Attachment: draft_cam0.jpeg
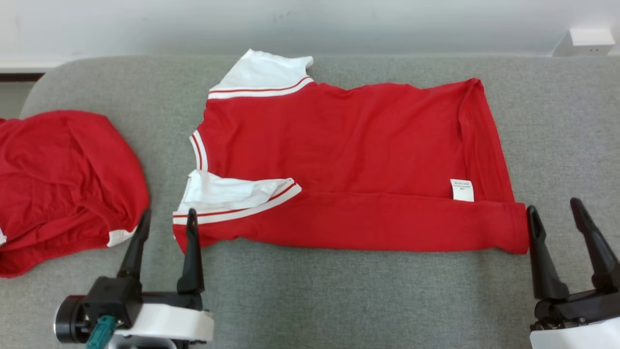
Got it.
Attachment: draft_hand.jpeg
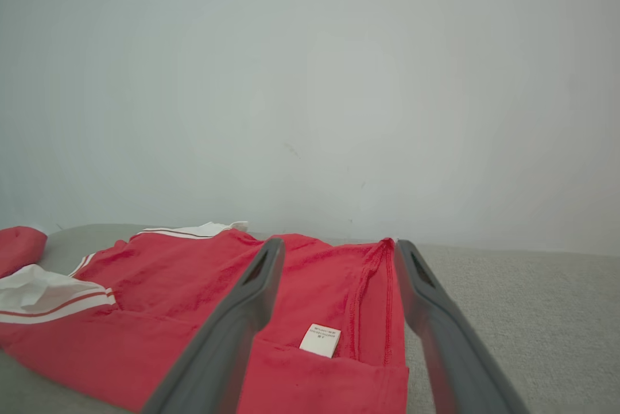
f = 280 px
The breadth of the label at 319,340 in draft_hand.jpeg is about 0.027 meters.
